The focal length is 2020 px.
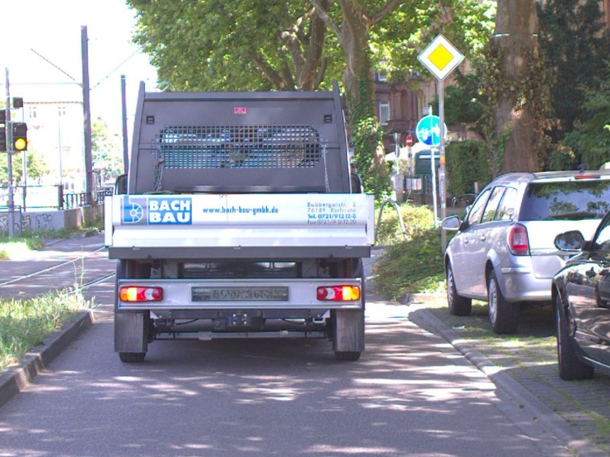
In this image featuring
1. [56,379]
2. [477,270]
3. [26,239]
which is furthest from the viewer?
[26,239]

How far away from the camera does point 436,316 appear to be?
21918mm

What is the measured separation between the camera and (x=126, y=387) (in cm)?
1522

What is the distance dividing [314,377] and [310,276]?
6.62ft

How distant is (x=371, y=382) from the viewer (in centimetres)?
1548

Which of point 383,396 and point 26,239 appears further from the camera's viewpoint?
point 26,239

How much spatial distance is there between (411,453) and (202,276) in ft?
20.6

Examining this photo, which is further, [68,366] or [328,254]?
[68,366]

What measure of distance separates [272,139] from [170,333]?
100 inches

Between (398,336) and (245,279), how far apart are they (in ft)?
8.70

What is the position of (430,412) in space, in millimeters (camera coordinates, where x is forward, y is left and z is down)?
(13538, -839, 1220)

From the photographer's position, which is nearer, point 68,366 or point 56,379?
point 56,379

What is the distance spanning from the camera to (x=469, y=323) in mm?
20798

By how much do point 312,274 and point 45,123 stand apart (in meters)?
35.2

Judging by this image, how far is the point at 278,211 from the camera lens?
1509 cm

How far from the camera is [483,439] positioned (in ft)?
39.4

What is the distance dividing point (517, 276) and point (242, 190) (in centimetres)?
282

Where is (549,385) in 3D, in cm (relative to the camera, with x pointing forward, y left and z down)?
(1489, -179, 114)

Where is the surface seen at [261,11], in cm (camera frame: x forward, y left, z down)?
(5316, 116, -569)

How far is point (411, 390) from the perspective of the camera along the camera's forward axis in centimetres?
1489

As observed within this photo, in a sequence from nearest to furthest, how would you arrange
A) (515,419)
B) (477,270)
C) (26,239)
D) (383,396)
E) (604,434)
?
(604,434) < (515,419) < (383,396) < (477,270) < (26,239)

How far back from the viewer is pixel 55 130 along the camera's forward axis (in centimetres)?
5223

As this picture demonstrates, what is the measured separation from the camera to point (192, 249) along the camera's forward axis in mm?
15080
